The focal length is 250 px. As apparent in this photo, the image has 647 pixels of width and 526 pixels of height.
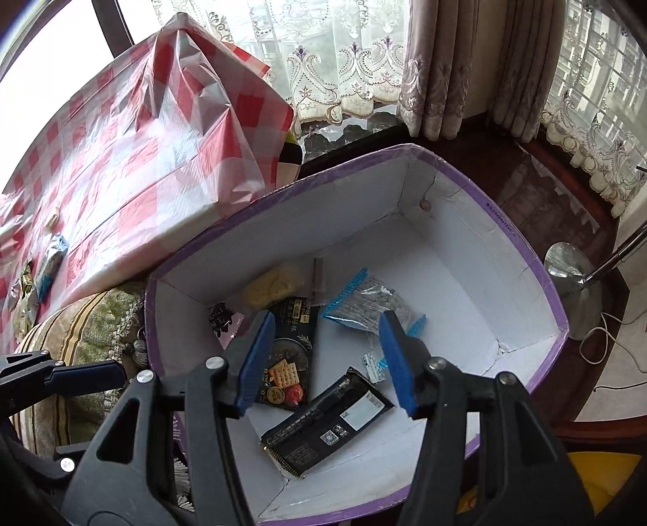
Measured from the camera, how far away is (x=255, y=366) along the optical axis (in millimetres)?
84

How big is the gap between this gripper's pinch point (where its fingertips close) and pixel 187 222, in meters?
0.14

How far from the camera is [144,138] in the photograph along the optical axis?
0.891ft

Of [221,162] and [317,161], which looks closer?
[221,162]

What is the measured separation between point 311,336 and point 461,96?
103.1cm

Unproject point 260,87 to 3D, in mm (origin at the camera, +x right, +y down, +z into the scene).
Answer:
(-110, -272, 336)

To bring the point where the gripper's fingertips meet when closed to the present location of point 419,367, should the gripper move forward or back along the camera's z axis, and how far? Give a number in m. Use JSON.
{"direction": "back", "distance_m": 0.053}

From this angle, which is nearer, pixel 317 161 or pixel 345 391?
pixel 345 391

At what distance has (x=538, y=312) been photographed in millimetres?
161

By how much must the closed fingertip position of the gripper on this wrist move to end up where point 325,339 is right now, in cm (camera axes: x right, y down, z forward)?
(-0.3, 5.7, 12.6)

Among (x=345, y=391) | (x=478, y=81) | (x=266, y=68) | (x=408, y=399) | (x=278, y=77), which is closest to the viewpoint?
(x=408, y=399)

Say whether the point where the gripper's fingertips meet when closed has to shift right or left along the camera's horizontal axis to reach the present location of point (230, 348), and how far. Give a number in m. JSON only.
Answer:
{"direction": "left", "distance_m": 0.038}

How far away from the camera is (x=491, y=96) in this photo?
94.8cm

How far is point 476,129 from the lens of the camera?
1159mm

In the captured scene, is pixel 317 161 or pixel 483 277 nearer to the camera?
pixel 483 277

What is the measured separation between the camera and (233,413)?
0.206 ft

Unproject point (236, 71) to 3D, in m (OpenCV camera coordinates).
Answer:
(-0.138, -0.273, 0.287)

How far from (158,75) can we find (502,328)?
1.842 ft

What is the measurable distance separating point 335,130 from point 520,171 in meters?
1.06

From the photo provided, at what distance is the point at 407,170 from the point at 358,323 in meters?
0.17

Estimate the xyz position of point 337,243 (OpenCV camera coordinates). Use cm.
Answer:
(1.2, -1.0, 31.0)

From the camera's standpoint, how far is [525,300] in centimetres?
17.6

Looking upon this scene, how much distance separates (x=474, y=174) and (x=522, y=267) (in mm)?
1098

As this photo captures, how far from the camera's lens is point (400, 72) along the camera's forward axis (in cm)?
85.7

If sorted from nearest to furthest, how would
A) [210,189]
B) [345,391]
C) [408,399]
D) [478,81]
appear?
[408,399] → [210,189] → [345,391] → [478,81]

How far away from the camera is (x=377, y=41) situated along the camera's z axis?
714 mm
